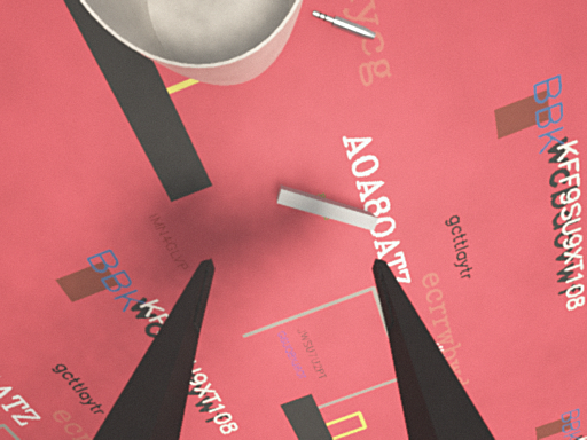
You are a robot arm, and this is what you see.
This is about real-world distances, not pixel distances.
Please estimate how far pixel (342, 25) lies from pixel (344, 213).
5 inches.
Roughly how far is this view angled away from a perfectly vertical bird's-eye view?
18°.
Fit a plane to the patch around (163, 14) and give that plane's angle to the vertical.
90°.
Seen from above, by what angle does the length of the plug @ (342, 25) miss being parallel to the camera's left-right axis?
17°.
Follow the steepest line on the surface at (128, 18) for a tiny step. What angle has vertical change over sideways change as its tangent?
87°.
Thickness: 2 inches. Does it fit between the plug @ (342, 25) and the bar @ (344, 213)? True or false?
True.
